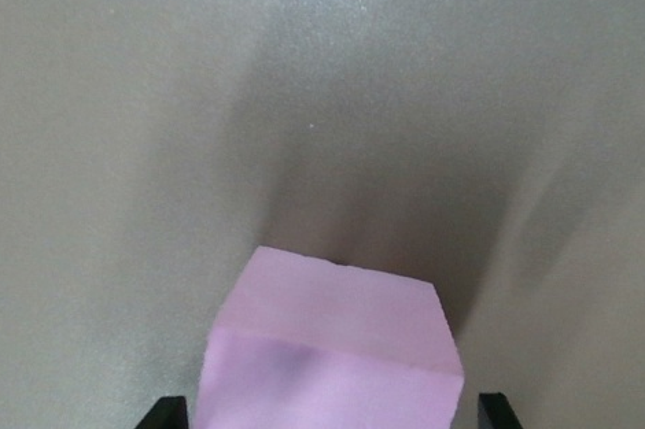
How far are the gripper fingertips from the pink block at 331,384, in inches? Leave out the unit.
1.6
